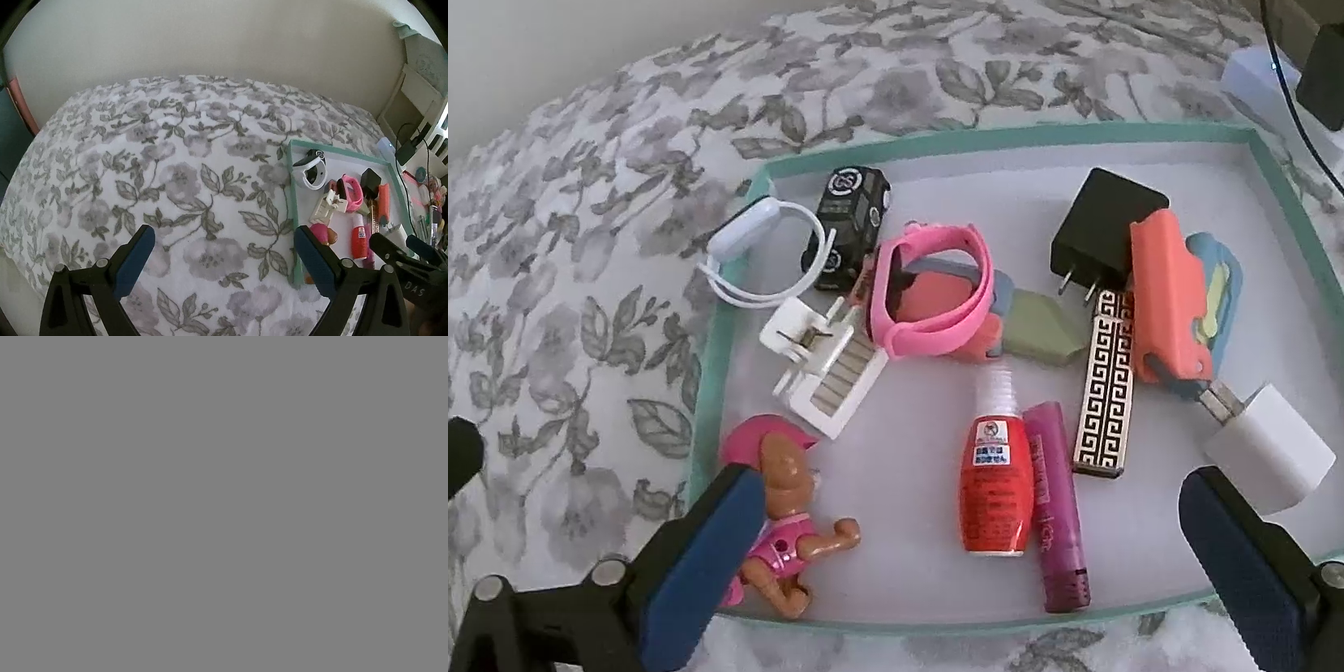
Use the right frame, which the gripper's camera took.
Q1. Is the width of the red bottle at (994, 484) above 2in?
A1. No

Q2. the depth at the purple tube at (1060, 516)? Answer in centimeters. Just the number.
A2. 16.9

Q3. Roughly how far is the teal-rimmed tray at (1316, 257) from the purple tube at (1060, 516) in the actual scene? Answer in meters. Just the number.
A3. 0.179

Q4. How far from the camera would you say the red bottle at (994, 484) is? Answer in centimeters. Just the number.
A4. 17.2

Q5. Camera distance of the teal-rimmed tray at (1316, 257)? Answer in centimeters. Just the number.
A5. 20.5

